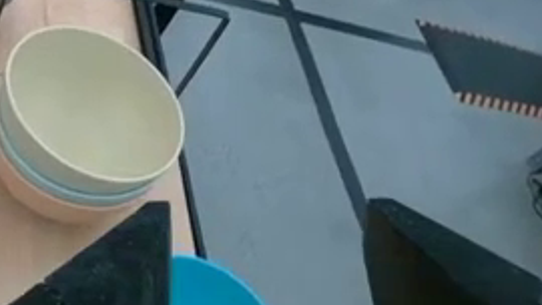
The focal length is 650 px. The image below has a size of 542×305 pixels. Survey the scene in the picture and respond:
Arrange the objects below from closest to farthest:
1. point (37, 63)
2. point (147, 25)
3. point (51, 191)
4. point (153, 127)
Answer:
point (51, 191), point (37, 63), point (153, 127), point (147, 25)

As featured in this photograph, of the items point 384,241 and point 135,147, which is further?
point 135,147

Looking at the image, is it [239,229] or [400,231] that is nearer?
[400,231]

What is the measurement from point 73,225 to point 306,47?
6.778 ft

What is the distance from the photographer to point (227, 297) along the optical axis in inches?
18.48

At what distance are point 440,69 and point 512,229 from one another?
0.80 m

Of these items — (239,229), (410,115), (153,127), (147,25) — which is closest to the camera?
(153,127)

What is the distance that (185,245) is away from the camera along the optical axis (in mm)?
603

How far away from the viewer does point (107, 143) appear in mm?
559

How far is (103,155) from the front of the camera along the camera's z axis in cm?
55.7

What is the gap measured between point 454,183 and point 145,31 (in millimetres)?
1914

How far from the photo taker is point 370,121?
2.46 meters

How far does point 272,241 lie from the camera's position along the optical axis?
187.9 centimetres

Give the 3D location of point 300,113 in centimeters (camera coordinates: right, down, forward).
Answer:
(9.4, -13.8, 227.9)

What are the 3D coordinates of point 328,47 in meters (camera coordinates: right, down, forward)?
(0.221, -0.423, 2.610)

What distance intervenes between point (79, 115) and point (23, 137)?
0.11 metres

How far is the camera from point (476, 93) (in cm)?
299.0

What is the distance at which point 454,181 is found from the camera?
8.213 ft

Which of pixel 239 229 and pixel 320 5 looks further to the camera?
pixel 320 5

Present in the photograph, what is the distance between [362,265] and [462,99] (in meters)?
1.19

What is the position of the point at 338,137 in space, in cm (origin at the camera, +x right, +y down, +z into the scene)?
(22.8, -5.5, 231.5)

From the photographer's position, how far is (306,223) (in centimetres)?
199.1

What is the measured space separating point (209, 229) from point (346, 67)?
107.5cm
